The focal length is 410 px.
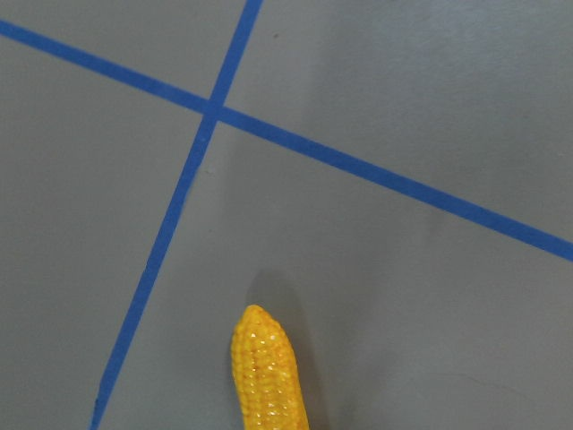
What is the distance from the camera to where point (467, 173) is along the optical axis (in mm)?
256

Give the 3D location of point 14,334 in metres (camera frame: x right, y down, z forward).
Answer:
(-0.199, 0.089, 0.301)

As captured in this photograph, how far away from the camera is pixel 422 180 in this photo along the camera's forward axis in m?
0.260

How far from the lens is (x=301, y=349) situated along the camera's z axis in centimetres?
27.6

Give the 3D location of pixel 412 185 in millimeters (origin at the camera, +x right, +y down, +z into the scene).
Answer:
(79, -17, 261)

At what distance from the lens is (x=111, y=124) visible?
0.928 feet

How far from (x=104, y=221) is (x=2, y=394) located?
0.510 feet

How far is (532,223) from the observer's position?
254 millimetres

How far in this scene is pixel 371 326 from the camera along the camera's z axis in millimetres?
269

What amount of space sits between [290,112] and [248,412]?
186 millimetres

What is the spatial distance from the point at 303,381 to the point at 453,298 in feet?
0.369

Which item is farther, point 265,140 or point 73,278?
point 73,278

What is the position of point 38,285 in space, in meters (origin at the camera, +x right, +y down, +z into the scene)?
(-0.178, 0.052, 0.296)

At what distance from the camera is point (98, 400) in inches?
11.66

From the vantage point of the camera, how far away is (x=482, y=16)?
0.251 metres

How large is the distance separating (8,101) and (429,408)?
35.6 cm

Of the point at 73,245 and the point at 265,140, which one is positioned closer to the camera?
the point at 265,140

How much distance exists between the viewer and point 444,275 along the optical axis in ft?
0.859

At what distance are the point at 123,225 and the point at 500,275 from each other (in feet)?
0.822

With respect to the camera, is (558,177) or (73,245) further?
(73,245)

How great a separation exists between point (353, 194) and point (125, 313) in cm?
17.8
